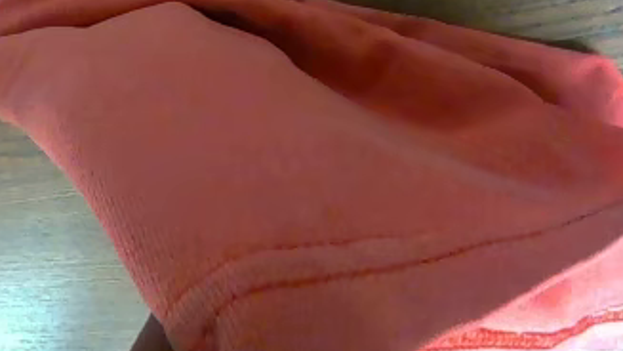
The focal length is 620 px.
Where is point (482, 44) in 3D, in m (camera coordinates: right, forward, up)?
(0.071, 0.273, 0.056)

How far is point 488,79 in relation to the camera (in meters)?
0.25

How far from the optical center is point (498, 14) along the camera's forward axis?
28.1 cm

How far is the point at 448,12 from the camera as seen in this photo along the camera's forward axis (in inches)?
11.17

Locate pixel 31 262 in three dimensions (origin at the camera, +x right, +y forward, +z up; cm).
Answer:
(-17.4, 36.8, -5.5)

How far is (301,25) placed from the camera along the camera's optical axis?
0.25 meters

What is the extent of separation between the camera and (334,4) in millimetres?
277

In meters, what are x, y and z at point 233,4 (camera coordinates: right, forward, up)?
(-0.032, 0.250, 0.070)

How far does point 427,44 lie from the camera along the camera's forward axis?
0.838ft

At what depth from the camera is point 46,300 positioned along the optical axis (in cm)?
37.4

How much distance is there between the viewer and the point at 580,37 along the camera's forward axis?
0.914 ft

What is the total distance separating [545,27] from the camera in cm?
28.0
